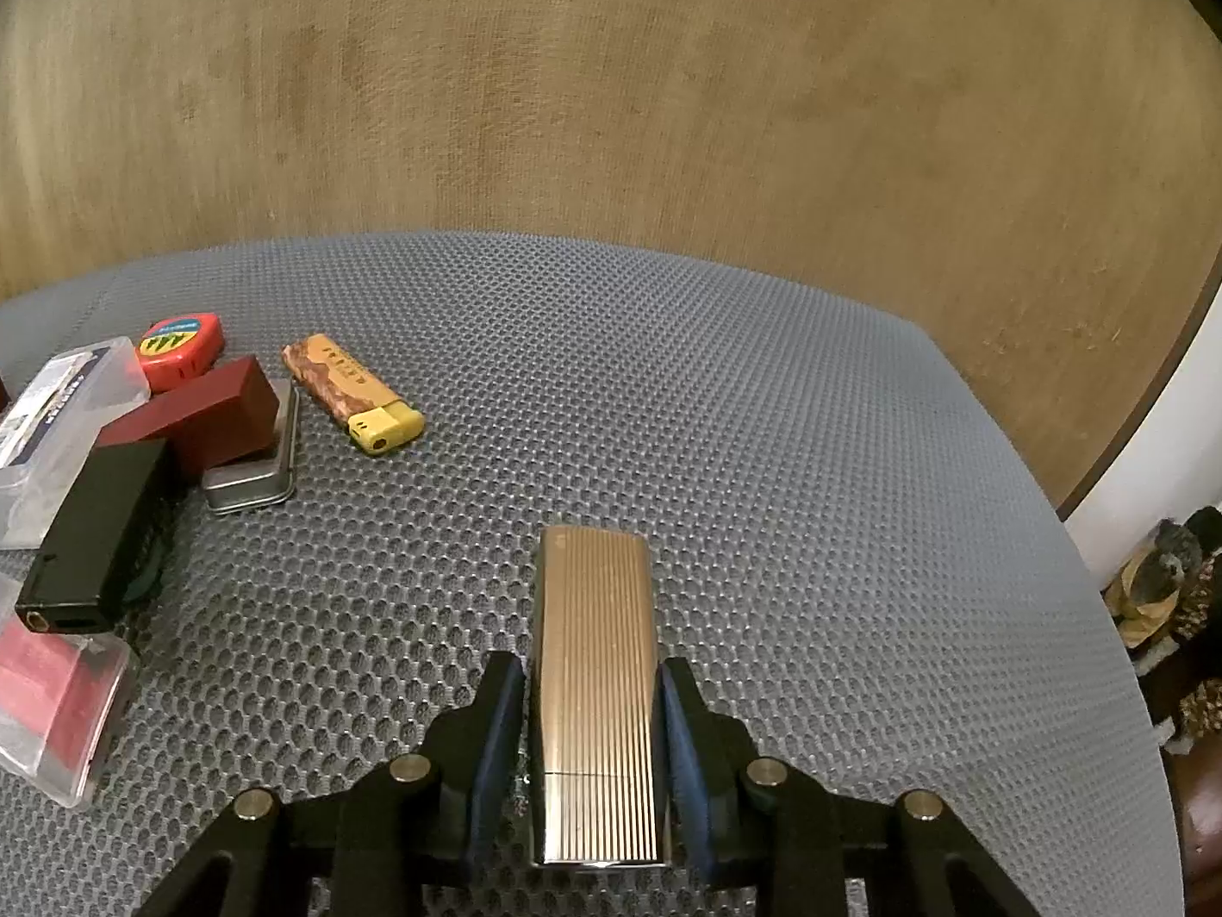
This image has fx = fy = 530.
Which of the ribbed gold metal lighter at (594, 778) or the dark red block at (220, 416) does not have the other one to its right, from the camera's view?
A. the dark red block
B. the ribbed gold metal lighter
B
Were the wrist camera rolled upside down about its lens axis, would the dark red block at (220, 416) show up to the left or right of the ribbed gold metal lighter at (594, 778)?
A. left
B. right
B
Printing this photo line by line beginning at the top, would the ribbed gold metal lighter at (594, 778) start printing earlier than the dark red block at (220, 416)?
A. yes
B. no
B
